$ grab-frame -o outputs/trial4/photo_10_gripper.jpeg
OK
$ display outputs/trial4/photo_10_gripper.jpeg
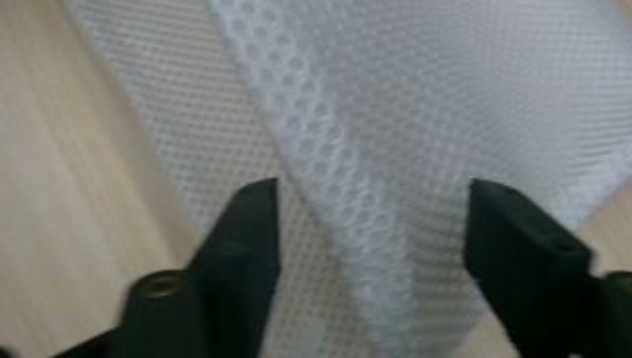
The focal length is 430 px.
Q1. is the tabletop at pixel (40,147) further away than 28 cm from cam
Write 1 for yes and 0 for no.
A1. 0

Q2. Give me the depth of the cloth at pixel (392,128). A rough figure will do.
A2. roughly 10 cm

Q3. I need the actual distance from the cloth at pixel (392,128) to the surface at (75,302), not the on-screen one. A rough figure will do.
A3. roughly 12 cm

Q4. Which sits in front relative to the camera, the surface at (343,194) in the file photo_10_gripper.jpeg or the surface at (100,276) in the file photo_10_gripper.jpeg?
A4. the surface at (343,194) in the file photo_10_gripper.jpeg

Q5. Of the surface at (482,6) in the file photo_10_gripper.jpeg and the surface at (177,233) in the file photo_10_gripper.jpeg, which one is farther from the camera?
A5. the surface at (482,6) in the file photo_10_gripper.jpeg

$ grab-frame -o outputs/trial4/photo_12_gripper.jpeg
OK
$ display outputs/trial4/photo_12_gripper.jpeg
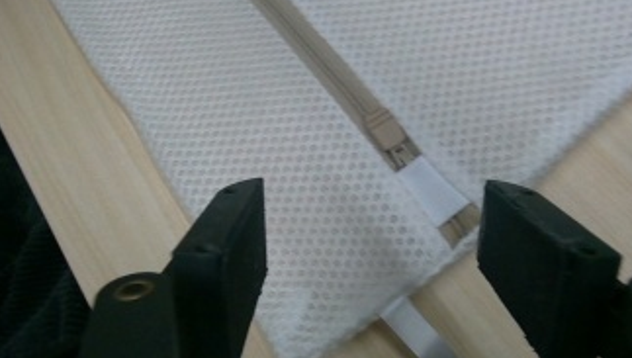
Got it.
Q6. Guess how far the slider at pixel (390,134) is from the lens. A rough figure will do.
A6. roughly 16 cm

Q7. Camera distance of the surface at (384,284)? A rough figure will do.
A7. roughly 15 cm

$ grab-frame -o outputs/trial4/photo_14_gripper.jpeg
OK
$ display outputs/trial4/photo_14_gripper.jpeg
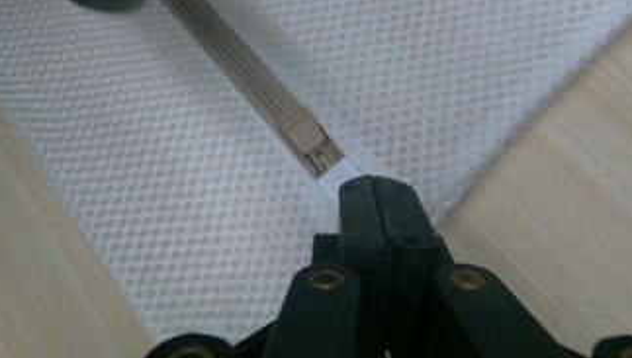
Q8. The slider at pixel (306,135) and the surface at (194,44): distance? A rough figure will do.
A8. roughly 6 cm

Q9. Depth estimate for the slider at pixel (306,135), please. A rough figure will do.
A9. roughly 14 cm

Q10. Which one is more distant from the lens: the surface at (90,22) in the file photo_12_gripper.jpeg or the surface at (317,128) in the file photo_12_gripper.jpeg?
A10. the surface at (90,22) in the file photo_12_gripper.jpeg

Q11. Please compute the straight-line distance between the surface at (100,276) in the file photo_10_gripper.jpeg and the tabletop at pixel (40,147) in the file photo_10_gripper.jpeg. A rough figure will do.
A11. roughly 5 cm

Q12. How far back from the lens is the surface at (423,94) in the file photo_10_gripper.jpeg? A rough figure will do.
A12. roughly 11 cm

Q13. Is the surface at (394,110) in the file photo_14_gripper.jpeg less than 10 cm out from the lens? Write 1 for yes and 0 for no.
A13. 0

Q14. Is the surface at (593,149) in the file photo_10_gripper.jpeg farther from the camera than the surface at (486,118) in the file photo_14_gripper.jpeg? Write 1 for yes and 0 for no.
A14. 1

